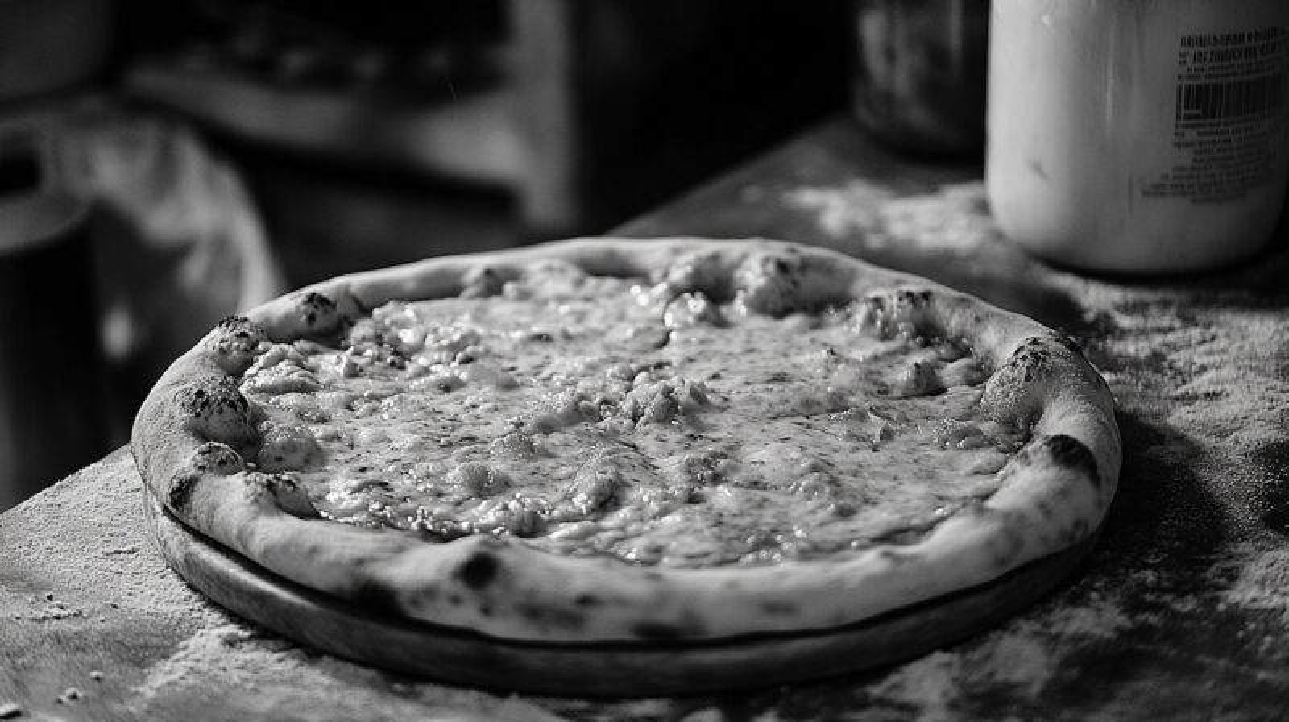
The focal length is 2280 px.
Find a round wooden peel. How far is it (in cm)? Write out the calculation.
Position in the image: (595, 661)
Edge pixels: (169, 564), (1046, 590)
Apparent span = √((1046 - 169)² + (590 - 564)²) = 877 px
Physical span ≈ 25.9 cm
Depth = focal length × physical span / apparent span = 2280 × 25.9 / 877 = 67.3 cm
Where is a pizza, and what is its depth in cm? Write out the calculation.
Position in the image: (630, 440)
Edge pixels: (131, 440), (1114, 440)
Apparent span = 1114 - 131 = 983 px
Physical span ≈ 32.4 cm
Depth = focal length × physical span / apparent span = 2280 × 32.4 / 983 = 75.1 cm
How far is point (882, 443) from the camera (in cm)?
75.3
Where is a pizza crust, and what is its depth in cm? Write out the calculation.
Position in the image: (606, 585)
Edge pixels: (147, 473), (1114, 456)
Apparent span = √((1114 - 147)² + (473 - 456)²) = 967 px
Physical span ≈ 29.8 cm
Depth = focal length × physical span / apparent span = 2280 × 29.8 / 967 = 70.3 cm
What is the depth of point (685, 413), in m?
0.778
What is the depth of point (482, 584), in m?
0.667
